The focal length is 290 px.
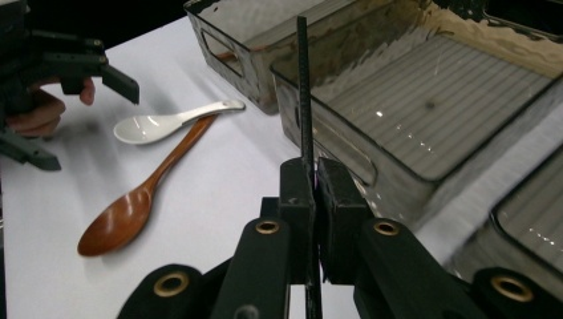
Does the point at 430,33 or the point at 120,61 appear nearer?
the point at 430,33

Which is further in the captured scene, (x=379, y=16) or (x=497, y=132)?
(x=379, y=16)

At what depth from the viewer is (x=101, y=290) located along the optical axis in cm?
21.6

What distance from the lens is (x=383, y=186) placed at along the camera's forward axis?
7.28 inches

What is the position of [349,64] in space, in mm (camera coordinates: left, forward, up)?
(-70, 294, 97)

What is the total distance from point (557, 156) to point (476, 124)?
0.398 feet

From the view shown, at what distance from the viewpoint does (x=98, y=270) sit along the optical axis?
0.226 meters

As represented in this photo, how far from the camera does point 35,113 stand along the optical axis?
0.915 ft

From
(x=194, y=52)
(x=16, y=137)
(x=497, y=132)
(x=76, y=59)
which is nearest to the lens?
(x=497, y=132)

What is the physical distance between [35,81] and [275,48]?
8.56 inches

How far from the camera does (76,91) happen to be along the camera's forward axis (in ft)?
0.920

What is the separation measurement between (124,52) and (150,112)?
0.557 ft

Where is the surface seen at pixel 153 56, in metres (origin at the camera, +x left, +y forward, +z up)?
(0.186, 0.419, 0.150)

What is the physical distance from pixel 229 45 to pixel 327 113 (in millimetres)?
144

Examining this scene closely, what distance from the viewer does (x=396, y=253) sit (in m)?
0.059

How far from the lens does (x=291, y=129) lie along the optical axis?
261 mm

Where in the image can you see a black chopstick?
[303, 100]

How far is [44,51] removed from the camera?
0.255 meters
